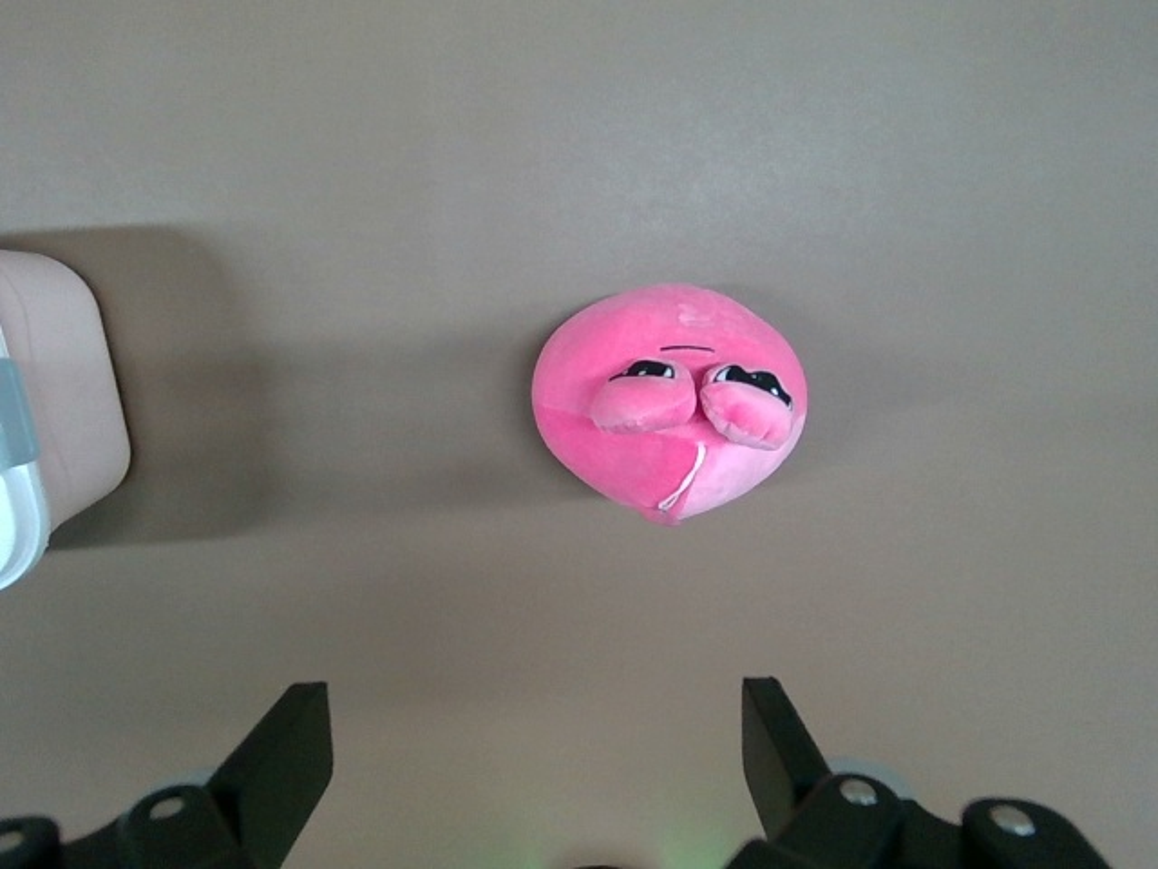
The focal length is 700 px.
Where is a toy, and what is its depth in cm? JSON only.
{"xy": [672, 406], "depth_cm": 36.7}
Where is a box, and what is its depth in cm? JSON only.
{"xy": [47, 417], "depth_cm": 44.7}
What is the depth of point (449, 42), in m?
0.492
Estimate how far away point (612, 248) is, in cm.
52.8
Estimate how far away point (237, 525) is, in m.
0.588
